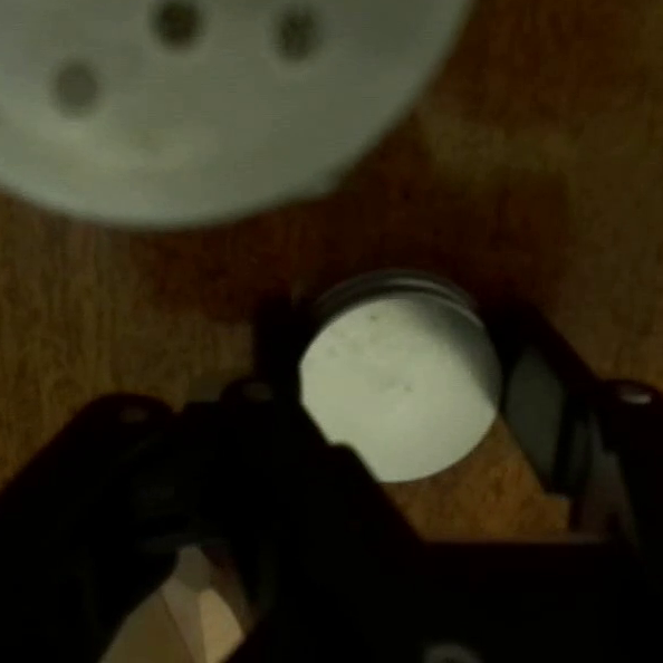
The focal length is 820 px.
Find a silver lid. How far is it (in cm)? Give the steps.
Pixel: (399, 390)
Edges: (351, 279), (444, 469)
Span in pixels = √((444 − 351)² + (469 − 279)²) = 212 px
Real span ≈ 4.3 cm
Depth = focal length × real span ÷ span in pixels = 820 × 4.3 ÷ 212 = 16.6 cm
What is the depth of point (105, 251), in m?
0.16
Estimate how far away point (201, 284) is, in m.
0.17
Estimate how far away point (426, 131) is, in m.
0.15
